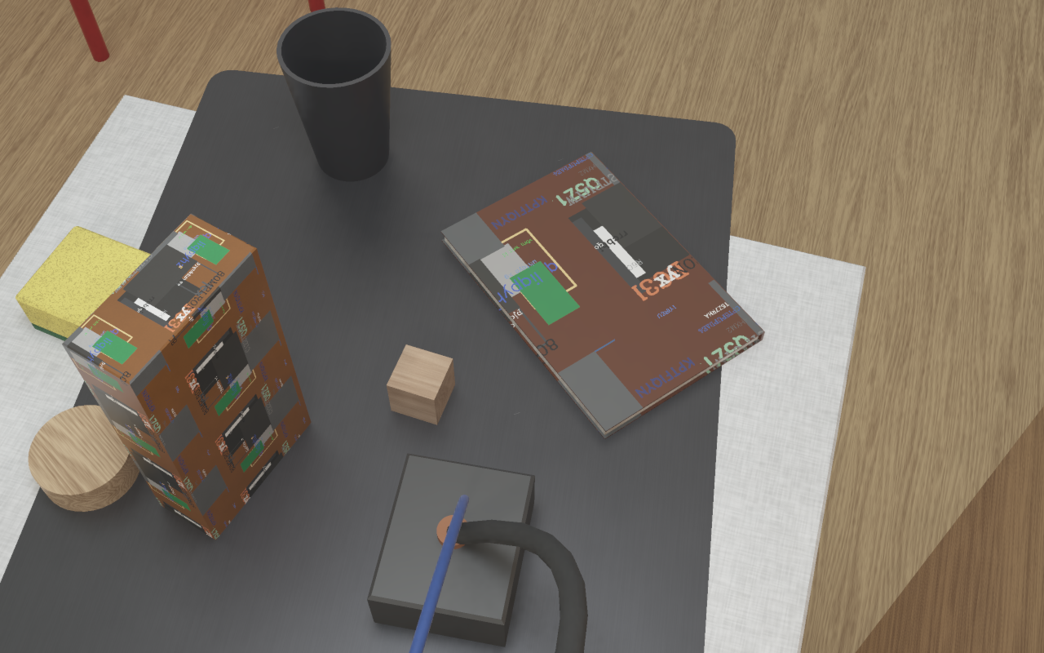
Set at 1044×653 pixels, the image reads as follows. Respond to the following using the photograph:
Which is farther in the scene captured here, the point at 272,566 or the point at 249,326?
the point at 272,566

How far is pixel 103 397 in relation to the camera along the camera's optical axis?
0.557m

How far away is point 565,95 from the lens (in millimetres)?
1939

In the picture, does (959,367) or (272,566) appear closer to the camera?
(272,566)

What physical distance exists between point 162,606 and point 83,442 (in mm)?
108

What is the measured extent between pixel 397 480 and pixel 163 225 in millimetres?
256

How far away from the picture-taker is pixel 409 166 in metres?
0.816

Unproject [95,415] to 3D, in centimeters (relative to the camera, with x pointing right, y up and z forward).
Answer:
(-25.1, -5.3, 68.0)

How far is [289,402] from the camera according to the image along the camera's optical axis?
663 millimetres

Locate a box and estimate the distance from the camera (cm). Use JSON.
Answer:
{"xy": [195, 373], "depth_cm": 55.9}

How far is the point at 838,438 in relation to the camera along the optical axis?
1.582 meters

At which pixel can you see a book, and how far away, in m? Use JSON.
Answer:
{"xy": [601, 292], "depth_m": 0.744}

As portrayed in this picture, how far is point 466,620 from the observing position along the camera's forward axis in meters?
0.601

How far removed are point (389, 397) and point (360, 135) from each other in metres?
0.186

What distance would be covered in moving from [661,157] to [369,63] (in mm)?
214

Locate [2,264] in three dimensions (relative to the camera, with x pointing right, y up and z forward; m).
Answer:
(-0.784, 0.094, 1.744)

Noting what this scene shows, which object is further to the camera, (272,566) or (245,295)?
(272,566)

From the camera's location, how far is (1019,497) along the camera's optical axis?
33.68 inches

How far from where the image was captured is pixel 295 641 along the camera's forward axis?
0.628 m
